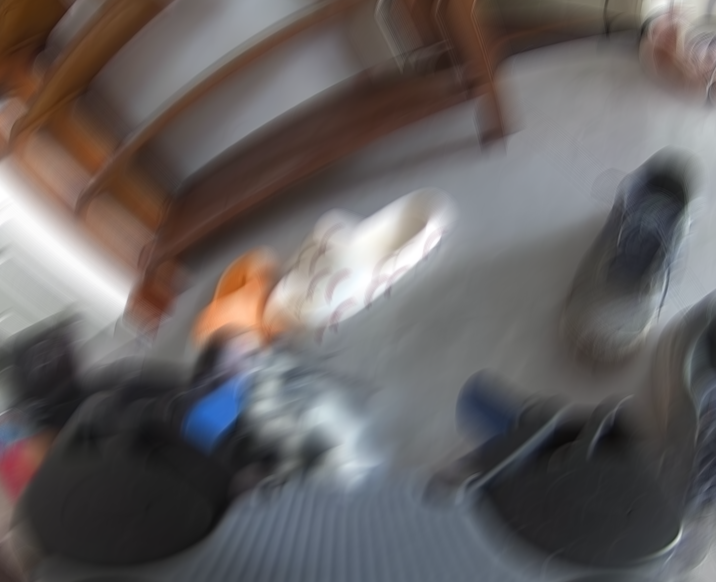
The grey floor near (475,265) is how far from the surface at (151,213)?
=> My estimate is 0.631 m.
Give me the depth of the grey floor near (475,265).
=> Somewhere near 0.371 m.
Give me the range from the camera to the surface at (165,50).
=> 0.488 m.
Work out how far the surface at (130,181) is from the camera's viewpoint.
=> I'd estimate 0.574 m.
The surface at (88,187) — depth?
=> Close to 0.425 m.
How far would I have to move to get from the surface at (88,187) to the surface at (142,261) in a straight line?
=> I get 0.175 m.
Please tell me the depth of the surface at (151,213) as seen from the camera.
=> Looks like 0.617 m.
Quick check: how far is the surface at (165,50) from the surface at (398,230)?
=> About 0.612 m, straight-line.
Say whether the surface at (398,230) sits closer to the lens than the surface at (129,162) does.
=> Yes.
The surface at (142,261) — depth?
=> Roughly 0.535 m from the viewpoint.
